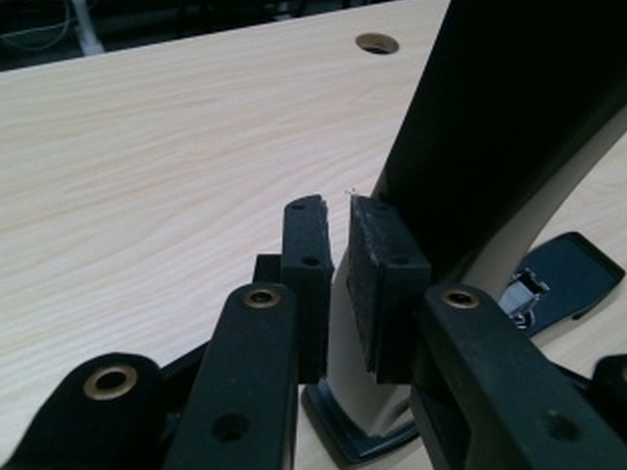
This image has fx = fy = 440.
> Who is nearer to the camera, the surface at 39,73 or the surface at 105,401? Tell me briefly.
The surface at 105,401, by the look of it.
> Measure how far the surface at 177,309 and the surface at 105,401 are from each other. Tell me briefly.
21.1 centimeters
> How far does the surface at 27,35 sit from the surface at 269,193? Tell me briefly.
Close to 169.6 centimeters.
